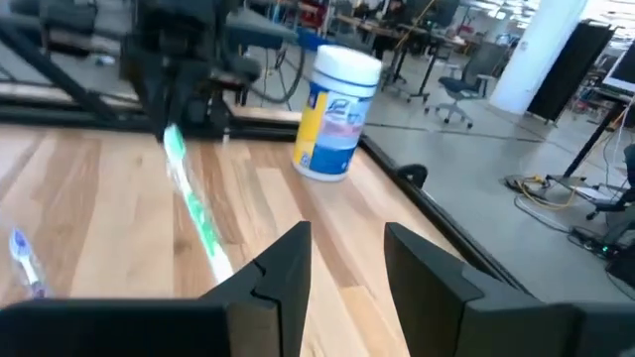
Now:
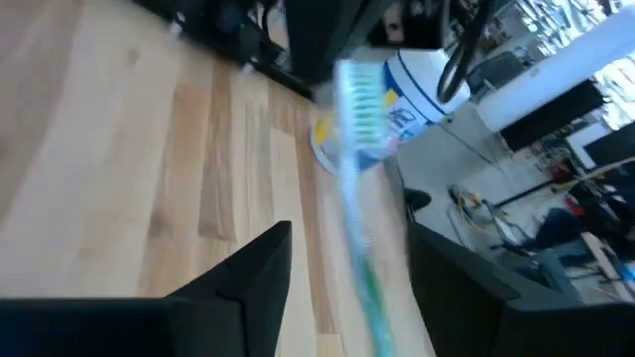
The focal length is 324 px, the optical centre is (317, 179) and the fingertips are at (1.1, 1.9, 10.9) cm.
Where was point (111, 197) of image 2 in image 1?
[142, 239]
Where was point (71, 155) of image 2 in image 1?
[111, 222]
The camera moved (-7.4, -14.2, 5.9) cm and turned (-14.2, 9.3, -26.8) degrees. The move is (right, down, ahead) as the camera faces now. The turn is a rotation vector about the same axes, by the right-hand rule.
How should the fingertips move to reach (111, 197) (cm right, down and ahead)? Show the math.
Match in image 1: (142, 239)
Lens distortion: small
Without the rotation = (142, 239) rotated by (14.2, -9.3, 26.8) degrees = (74, 53)
Disparity in y = 53 − 197 = -144 px
Pixels from centre = 53 − 179 = -126 px
Depth = (focal length × move down − pixels from centre × move ahead) / disparity = (324 × (-14.2) − (-126) × 5.9) / (-144) = (-4600.8 − (-743.4)) / (-144) = -3857.4 / (-144) = 26.8 cm
Right of the camera ≈ -17.2 cm
Down from the camera ≈ 1.5 cm
Offset = (right, down, depth) − fingertips = (-17.2, 1.5, 26.8) − (1.1, 1.9, 10.9) = (-18.3, -0.4, 15.9) cm
Between the fingers? no
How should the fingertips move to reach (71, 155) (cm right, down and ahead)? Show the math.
Match in image 1: (111, 222)
Lens distortion: small
Without the rotation = (111, 222) rotated by (14.2, -9.3, 26.8) degrees = (43, 16)
Disparity in y = 16 − 155 = -139 px
Pixels from centre = 16 − 179 = -163 px
Depth = (focal length × move down − pixels from centre × move ahead) / disparity = (324 × (-14.2) − (-163) × 5.9) / (-139) = (-4600.8 − (-961.7)) / (-139) = -3639.1 / (-139) = 26.2 cm
Right of the camera ≈ -20.1 cm
Down from the camera ≈ -2.0 cm
Offset = (right, down, depth) − fingertips = (-20.1, -2.0, 26.2) − (1.1, 1.9, 10.9) = (-21.2, -3.9, 15.3) cm
Between the fingers? no
